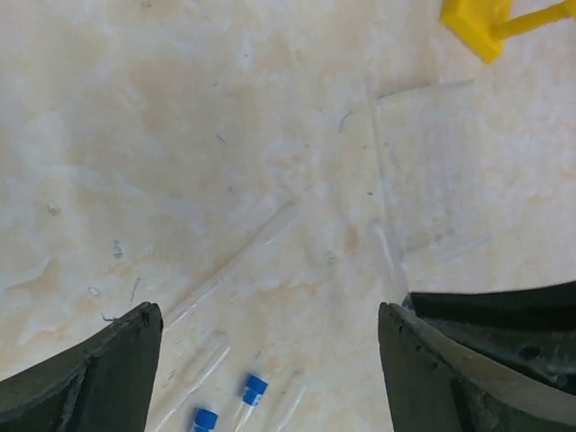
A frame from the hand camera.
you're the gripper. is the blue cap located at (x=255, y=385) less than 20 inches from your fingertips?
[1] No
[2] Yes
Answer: [2]
